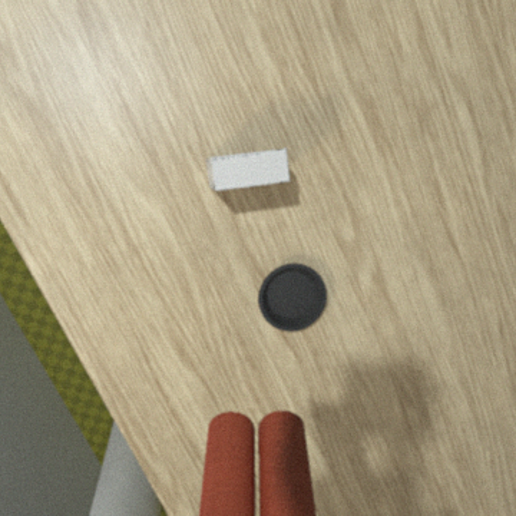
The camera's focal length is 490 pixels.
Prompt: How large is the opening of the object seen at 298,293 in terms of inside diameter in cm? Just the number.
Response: 5.0

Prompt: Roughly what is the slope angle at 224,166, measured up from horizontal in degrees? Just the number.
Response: 0

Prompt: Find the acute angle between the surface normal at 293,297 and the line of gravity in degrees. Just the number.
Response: 0

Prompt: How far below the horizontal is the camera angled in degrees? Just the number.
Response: 76

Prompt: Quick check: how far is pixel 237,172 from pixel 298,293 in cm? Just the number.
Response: 13.3

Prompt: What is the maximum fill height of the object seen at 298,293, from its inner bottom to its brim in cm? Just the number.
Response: 0.9

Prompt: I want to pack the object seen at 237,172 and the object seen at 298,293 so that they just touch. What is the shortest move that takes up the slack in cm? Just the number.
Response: 6.8

